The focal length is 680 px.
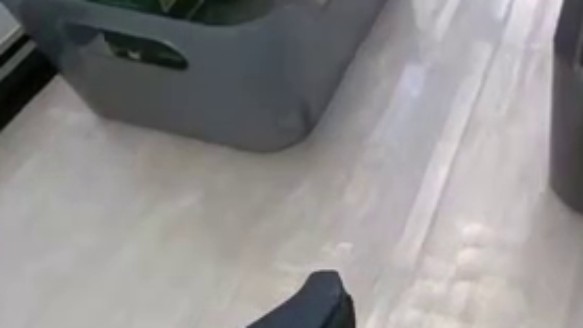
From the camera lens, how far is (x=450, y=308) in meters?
0.26

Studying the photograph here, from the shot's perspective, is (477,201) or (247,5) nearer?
(477,201)

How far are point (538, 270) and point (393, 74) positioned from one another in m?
0.14

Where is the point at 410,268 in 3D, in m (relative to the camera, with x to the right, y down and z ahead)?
(0.050, 0.044, 0.279)

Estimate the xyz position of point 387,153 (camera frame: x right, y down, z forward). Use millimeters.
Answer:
(46, -5, 320)

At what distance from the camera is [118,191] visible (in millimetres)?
334

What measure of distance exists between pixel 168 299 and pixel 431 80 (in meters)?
0.17

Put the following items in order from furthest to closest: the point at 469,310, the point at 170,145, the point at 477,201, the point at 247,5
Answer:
the point at 247,5 → the point at 170,145 → the point at 477,201 → the point at 469,310

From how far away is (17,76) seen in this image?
14.85 inches

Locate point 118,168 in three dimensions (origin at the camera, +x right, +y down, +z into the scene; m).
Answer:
(-0.078, 0.002, 0.343)

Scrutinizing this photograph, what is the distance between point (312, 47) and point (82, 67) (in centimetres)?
10.6

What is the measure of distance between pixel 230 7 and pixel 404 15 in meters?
0.10

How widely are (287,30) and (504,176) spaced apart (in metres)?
0.12

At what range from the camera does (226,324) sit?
0.915 ft

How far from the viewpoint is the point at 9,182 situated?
0.35 metres

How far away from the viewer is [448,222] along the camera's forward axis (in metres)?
0.29

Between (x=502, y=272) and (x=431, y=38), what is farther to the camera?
(x=431, y=38)

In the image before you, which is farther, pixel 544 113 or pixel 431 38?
pixel 431 38

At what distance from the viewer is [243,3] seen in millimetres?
402

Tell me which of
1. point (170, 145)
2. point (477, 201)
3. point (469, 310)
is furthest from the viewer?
point (170, 145)

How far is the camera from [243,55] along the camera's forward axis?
0.905 feet

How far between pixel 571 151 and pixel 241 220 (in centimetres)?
14.6

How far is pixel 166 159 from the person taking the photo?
341 mm
